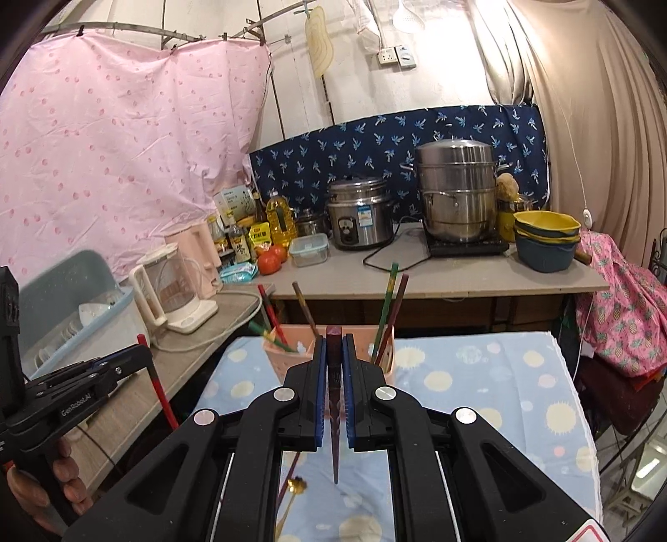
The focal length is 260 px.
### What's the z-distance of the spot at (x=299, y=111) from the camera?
Around 112.6 cm

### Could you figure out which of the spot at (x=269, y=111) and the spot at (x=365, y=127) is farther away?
The spot at (x=269, y=111)

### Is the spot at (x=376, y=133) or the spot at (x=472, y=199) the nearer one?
The spot at (x=472, y=199)

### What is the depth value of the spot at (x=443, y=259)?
Around 77.4 cm

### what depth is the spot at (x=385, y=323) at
Around 34.5 cm

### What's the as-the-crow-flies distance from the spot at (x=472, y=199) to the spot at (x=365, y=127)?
Around 59.7 cm

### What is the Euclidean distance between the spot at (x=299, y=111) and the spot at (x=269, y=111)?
Around 18.4 cm

